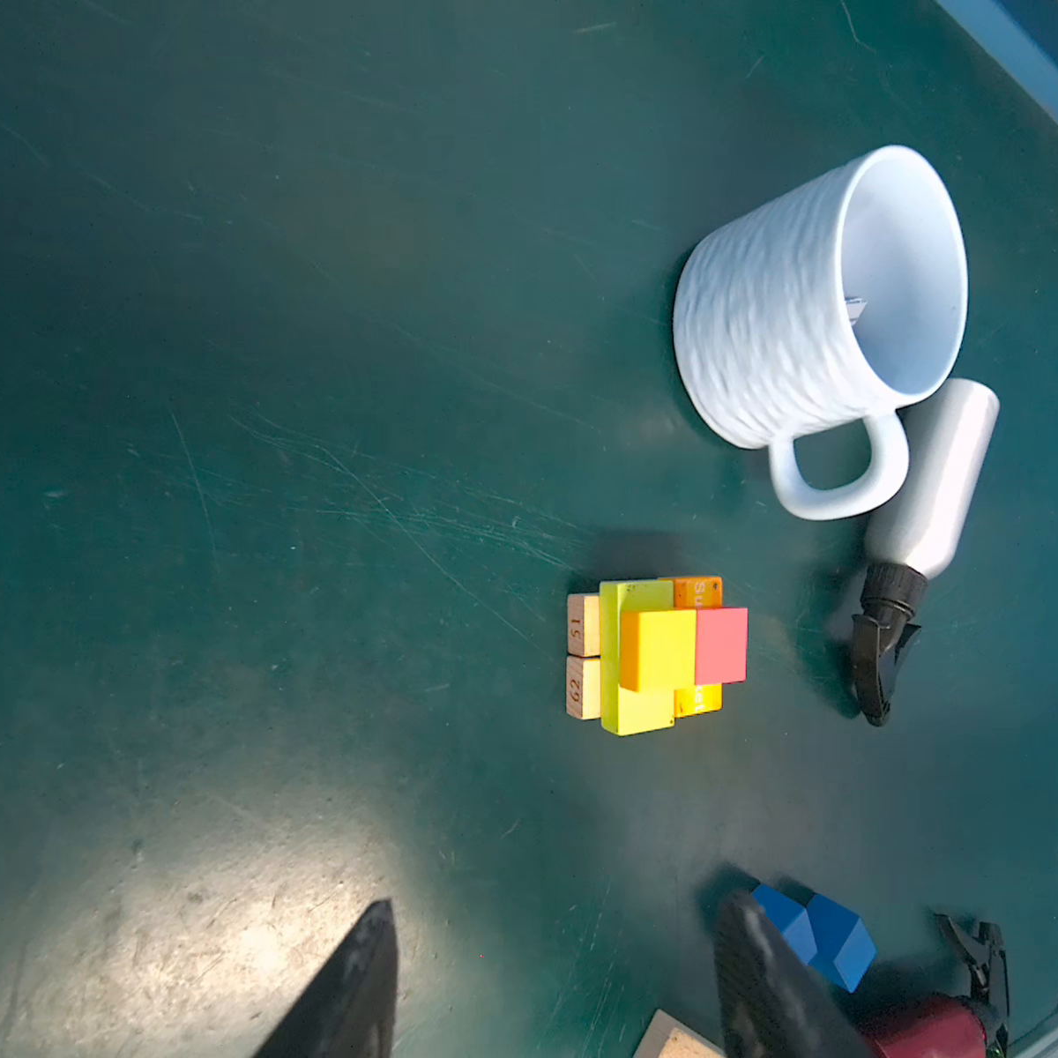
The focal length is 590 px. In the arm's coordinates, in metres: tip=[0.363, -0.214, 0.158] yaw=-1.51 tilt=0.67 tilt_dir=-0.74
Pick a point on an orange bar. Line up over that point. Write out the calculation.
Orange bar: at (697, 592)
Going straight down, the gripper lands at: (353, 725)
Offset right in the image ~ 0.142 m
Offset up in the image ~ 0.043 m
Image right, in the arm's axes = (cos(yaw), sin(yaw)) = (cos(-1.51), sin(-1.51)) = (0.061, -0.998)
Image up, in the arm's axes = (-sin(yaw), cos(yaw)) = (0.998, 0.061)
Move = offset right * image right + offset up * image up = 0.142 * (0.061, -0.998) + 0.043 * (0.998, 0.061) = (0.052, -0.139) m
Target = tip + move = (0.363, -0.214) + (0.052, -0.139) = (0.415, -0.353) m
Distance to move = sqrt(0.052**2 + (-0.139)**2) = 0.148 m
Lined up already (within 0.02 m)? 0.148 >= 0.02, so no
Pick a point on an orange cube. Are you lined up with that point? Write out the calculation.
Orange cube: at (638, 651)
Going straight down, the gripper lands at: (353, 725)
Offset right in the image ~ 0.100 m
Offset up in the image ~ 0.023 m
Image right, in the arm's axes = (cos(yaw), sin(yaw)) = (cos(-1.51), sin(-1.51)) = (0.061, -0.998)
Image up, in the arm's axes = (-sin(yaw), cos(yaw)) = (0.998, 0.061)
Move = offset right * image right + offset up * image up = 0.100 * (0.061, -0.998) + 0.023 * (0.998, 0.061) = (0.029, -0.098) m
Target = tip + move = (0.363, -0.214) + (0.029, -0.098) = (0.392, -0.312) m
Distance to move = sqrt(0.029**2 + (-0.098)**2) = 0.102 m
Lined up (within 0.02 m)? 0.102 >= 0.02, so no
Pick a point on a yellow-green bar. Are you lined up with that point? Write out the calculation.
Yellow-green bar: at (635, 713)
Going straight down, the gripper lands at: (353, 725)
Offset right in the image ~ 0.108 m
Offset up in the image ~ -0.003 m
Image right, in the arm's axes = (cos(yaw), sin(yaw)) = (cos(-1.51), sin(-1.51)) = (0.061, -0.998)
Image up, in the arm's axes = (-sin(yaw), cos(yaw)) = (0.998, 0.061)
Move = offset right * image right + offset up * image up = 0.108 * (0.061, -0.998) + (-0.003) * (0.998, 0.061) = (0.004, -0.108) m
Target = tip + move = (0.363, -0.214) + (0.004, -0.108) = (0.367, -0.322) m
Distance to move = sqrt(0.004**2 + (-0.108)**2) = 0.108 m
Lined up (within 0.02 m)? 0.108 >= 0.02, so no
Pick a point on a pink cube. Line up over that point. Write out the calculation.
Pink cube: at (722, 647)
Going straight down, the gripper lands at: (353, 725)
Offset right in the image ~ 0.144 m
Offset up in the image ~ 0.022 m
Image right, in the arm's axes = (cos(yaw), sin(yaw)) = (cos(-1.51), sin(-1.51)) = (0.061, -0.998)
Image up, in the arm's axes = (-sin(yaw), cos(yaw)) = (0.998, 0.061)
Move = offset right * image right + offset up * image up = 0.144 * (0.061, -0.998) + 0.022 * (0.998, 0.061) = (0.031, -0.142) m
Target = tip + move = (0.363, -0.214) + (0.031, -0.142) = (0.394, -0.356) m
Distance to move = sqrt(0.031**2 + (-0.142)**2) = 0.145 m
Lined up already (within 0.02 m)? 0.145 >= 0.02, so no
